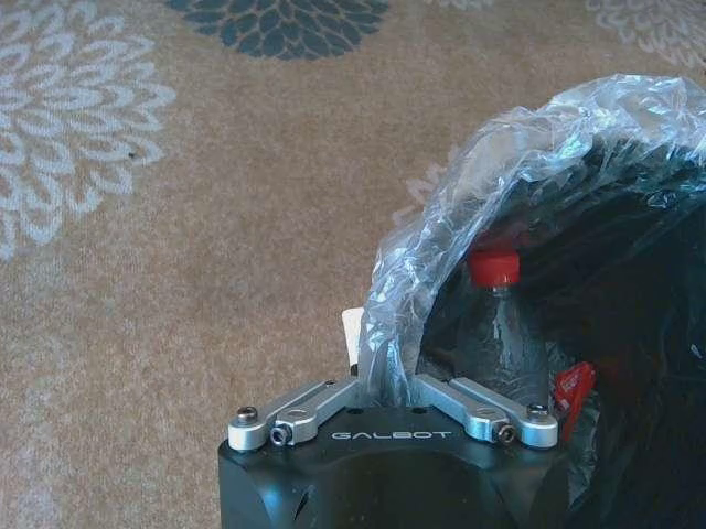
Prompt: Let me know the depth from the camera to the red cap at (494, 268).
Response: roughly 219 mm

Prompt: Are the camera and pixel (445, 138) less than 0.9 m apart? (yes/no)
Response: yes

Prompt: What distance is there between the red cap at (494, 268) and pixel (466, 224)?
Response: roughly 57 mm

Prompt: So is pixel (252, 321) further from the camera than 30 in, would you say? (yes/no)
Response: no

